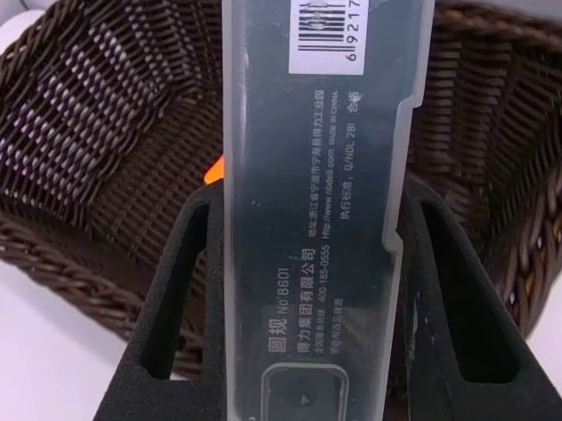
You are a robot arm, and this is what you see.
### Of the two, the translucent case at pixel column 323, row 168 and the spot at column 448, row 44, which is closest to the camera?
The translucent case at pixel column 323, row 168.

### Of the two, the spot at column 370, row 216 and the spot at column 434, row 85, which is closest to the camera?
The spot at column 370, row 216.

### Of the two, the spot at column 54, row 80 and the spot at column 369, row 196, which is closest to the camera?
The spot at column 369, row 196.

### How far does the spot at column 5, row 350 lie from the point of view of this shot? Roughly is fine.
Around 34 cm.

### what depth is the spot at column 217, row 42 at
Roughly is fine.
Around 37 cm.

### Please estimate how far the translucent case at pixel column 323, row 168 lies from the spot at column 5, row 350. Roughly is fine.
Around 31 cm.

